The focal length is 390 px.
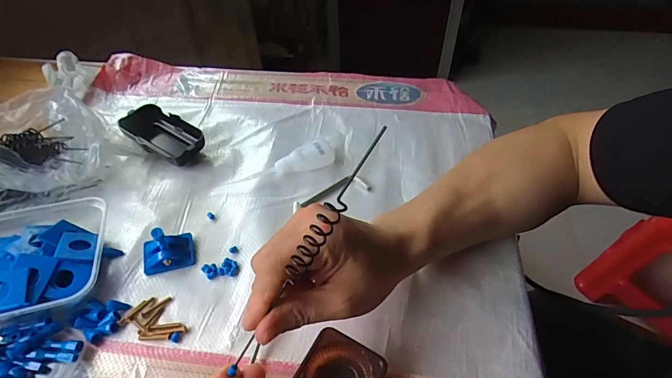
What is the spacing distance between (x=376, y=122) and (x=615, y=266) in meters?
1.02

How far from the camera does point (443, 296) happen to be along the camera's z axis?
0.33m

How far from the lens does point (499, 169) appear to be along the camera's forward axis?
0.35 meters

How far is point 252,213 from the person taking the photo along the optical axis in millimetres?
397

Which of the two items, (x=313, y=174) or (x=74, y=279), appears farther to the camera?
(x=313, y=174)

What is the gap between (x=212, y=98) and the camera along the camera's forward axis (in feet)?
1.75

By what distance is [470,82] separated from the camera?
230.7cm

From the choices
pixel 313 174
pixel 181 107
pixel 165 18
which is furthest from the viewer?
pixel 165 18

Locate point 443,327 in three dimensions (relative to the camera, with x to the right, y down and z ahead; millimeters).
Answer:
(87, 113, 316)

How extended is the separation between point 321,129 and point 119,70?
0.32 m

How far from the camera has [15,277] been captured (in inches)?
12.43

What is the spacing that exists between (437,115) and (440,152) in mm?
76

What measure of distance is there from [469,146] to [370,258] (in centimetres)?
26.4

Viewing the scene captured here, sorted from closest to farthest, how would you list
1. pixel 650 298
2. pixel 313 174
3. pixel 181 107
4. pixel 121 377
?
pixel 121 377 → pixel 313 174 → pixel 181 107 → pixel 650 298

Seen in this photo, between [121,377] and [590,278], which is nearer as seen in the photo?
[121,377]

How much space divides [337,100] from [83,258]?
1.128ft

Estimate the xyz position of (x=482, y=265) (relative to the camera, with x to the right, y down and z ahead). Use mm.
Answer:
(132, 69, 350)

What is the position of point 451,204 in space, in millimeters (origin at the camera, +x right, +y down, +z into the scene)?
(95, 13, 319)

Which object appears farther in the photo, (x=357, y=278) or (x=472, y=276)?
(x=472, y=276)

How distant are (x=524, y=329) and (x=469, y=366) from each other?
5.8 cm

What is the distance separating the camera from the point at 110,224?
15.10 inches

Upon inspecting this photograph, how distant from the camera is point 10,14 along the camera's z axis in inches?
43.37

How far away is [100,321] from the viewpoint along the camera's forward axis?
1.058 ft
